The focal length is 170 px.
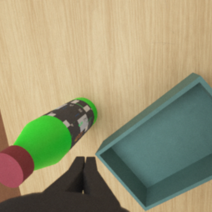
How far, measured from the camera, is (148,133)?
0.247m

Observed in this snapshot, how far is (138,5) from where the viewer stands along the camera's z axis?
0.212 m

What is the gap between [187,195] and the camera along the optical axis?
259 mm

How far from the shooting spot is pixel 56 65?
0.854ft

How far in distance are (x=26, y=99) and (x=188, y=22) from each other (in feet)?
0.851

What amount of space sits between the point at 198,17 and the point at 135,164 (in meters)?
0.207

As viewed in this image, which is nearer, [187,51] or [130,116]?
[187,51]

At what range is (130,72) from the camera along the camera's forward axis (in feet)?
0.770

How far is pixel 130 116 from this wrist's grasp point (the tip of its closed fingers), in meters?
0.137

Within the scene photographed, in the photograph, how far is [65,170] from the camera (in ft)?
1.010

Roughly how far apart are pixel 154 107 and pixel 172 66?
0.190ft

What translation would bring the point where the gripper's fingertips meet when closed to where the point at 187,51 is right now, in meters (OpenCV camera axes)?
(0.112, -0.111, 0.084)

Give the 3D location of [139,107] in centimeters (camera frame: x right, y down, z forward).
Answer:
(4.6, 0.2, 24.4)

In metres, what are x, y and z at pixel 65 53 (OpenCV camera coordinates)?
(-0.059, -0.076, 0.251)

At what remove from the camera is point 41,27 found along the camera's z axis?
0.251 meters

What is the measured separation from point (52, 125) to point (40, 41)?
154 millimetres

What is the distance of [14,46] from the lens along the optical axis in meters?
0.270

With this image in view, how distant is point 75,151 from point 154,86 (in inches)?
6.48

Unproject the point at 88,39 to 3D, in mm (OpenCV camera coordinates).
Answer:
(-24, -91, 238)

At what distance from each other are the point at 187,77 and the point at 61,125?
157mm

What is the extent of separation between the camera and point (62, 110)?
0.649ft
